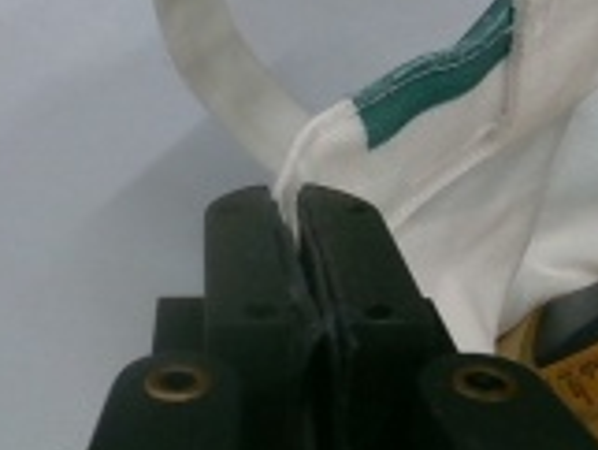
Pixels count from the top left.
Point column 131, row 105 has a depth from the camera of 26.0 centimeters.
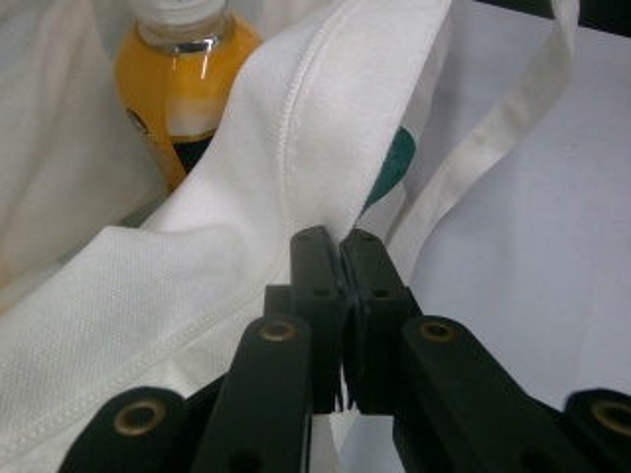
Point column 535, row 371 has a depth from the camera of 23.9 centimeters.
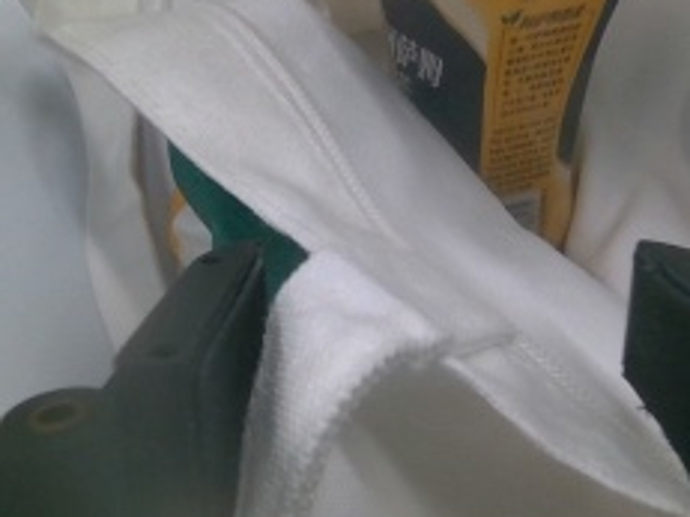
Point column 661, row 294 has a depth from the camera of 8.3 centimeters.
